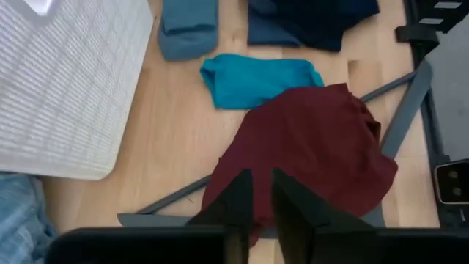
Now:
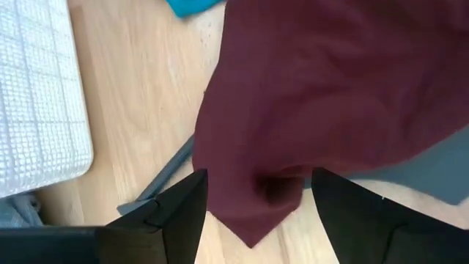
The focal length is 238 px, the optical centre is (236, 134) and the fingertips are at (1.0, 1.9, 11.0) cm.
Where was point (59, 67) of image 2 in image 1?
[114, 93]
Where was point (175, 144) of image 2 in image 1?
[181, 183]
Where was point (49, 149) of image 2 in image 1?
[92, 153]
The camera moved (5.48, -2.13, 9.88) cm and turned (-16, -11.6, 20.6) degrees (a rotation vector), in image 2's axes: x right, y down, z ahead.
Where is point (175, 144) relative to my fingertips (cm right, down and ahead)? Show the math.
Same point in image 1: (181, 183)
Lens distortion: small
Corrected for the turn = (181, 183) rotated by (16, 11.6, -20.6) degrees = (238, 124)
Shift in x = 238 - 175 = 63 px
Pixels from centre = 238 - 236 = 2 px
Depth = (focal length * move right - pixels from centre * move ahead) / shift = (238 * 5.48 - 2 * 9.88) / 63 = (1304.24 - 19.76) / 63 = 1284.48 / 63 = 20.4 cm
Right of the camera = (x - centre x) * depth / focal length = (175 - 236) * 20.4 / 238 = -5.2 cm
Down from the camera = (y - centre y) * depth / focal length = (144 - 134) * 20.4 / 238 = 0.9 cm
Offset = (right, down, depth) - fingertips = (-5.2, 0.9, 20.4) - (1.0, 1.9, 11.0) = (-6.2, -1.0, 9.4) cm
If I closed now, would that point be between the fingertips? no
